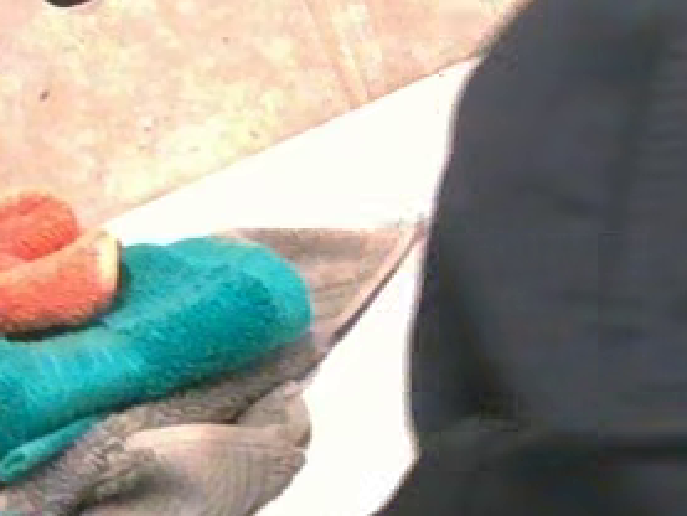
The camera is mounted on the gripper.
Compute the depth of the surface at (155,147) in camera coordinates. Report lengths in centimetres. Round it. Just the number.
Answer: 72
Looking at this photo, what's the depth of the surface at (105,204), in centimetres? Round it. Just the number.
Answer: 72
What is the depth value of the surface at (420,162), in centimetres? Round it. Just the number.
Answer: 57
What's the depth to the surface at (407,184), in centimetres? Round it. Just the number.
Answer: 54
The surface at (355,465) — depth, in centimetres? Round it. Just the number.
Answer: 32
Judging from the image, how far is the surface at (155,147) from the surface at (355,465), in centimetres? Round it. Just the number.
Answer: 44
